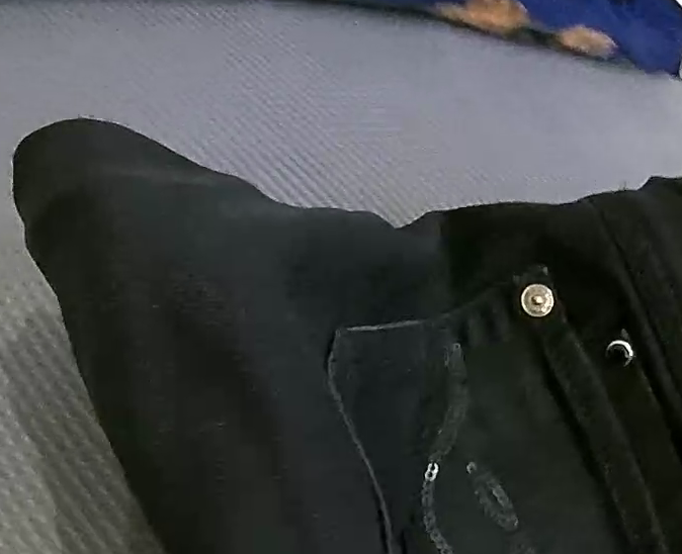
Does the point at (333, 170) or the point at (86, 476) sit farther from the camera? point at (333, 170)
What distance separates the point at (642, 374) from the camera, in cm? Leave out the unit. 14.5
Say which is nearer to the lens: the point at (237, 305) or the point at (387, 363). point at (237, 305)
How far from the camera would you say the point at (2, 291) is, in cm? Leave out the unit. 19.4
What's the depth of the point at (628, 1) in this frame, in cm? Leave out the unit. 44.0
